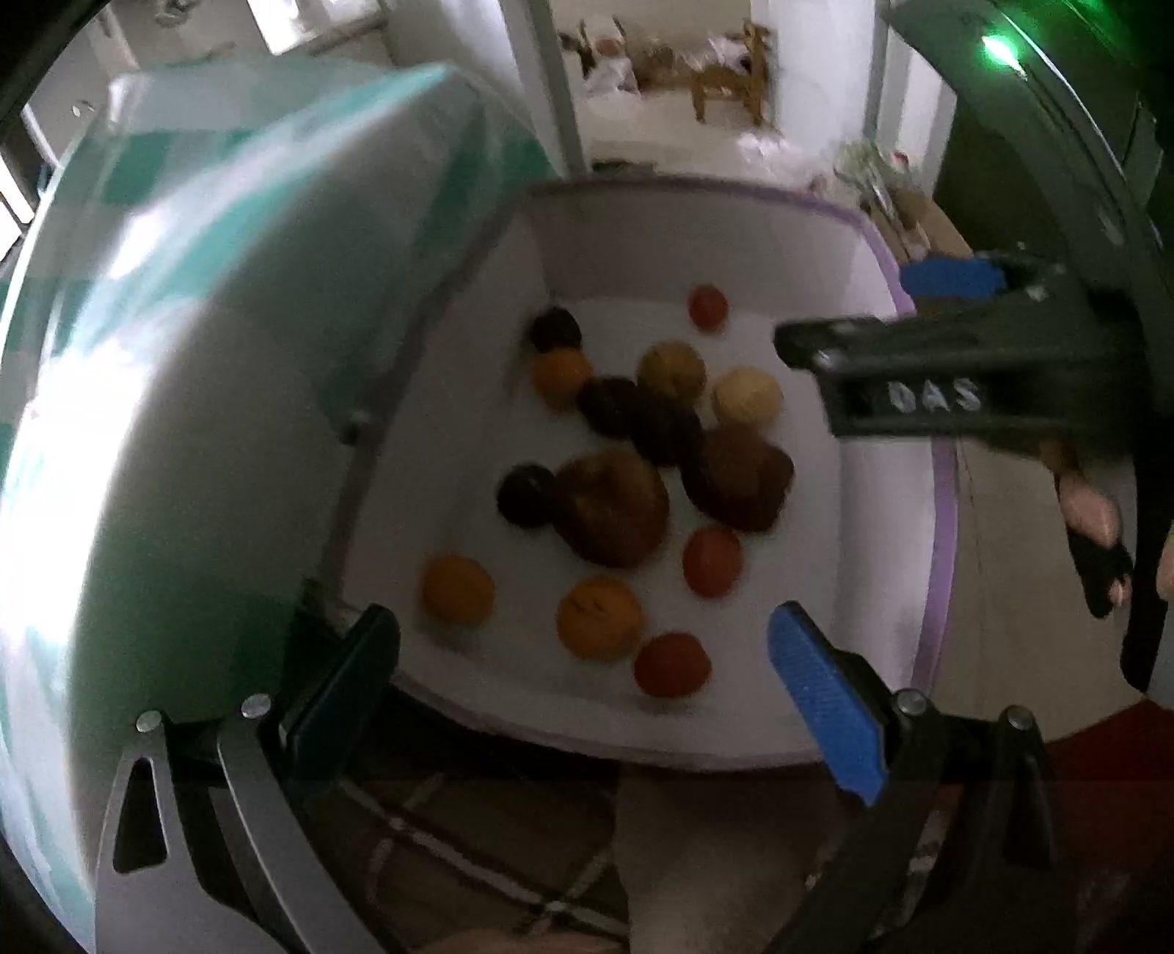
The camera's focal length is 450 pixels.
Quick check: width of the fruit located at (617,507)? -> 59 mm.
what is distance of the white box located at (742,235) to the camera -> 278 mm.
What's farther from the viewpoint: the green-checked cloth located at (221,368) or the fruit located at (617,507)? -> The fruit.
